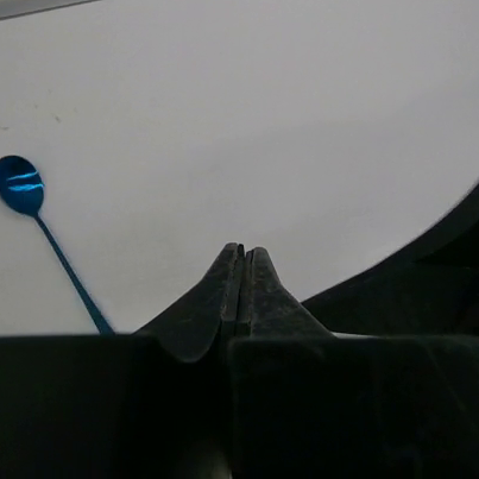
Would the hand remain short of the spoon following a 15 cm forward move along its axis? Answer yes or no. Yes
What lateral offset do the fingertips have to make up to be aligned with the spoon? 22.1 cm to the left
